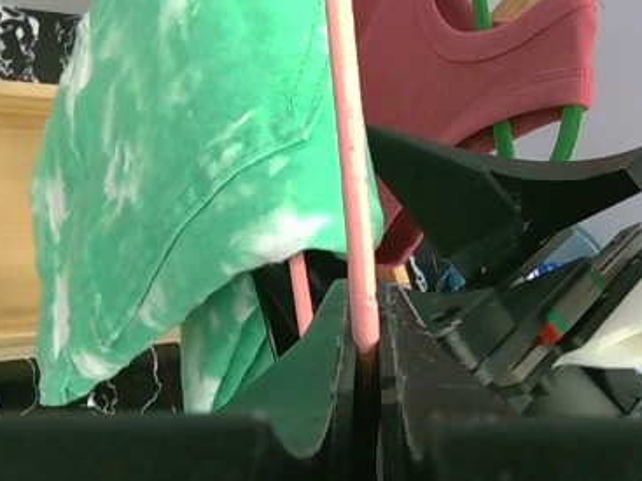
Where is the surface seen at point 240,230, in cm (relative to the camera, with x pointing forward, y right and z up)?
(19.6, -2.2, 0.3)

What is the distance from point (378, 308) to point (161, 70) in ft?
0.476

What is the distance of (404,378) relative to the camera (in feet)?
0.303

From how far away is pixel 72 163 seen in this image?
29.5 cm

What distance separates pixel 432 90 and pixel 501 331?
1.008ft

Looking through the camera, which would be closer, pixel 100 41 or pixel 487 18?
pixel 100 41

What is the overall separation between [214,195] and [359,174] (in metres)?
0.104

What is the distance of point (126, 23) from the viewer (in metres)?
0.259

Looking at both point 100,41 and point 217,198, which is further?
point 100,41

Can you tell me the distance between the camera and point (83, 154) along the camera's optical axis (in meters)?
0.284

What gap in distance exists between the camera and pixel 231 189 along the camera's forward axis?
0.201m

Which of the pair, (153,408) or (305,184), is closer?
(305,184)

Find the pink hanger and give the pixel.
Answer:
[336,51]

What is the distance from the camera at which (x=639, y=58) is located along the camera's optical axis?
76.9 cm

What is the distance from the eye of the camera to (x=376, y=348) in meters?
0.107

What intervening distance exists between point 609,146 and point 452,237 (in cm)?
61.7

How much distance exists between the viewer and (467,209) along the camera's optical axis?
0.879 feet

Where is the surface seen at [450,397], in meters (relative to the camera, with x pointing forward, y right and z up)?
(0.085, 0.016, -0.020)
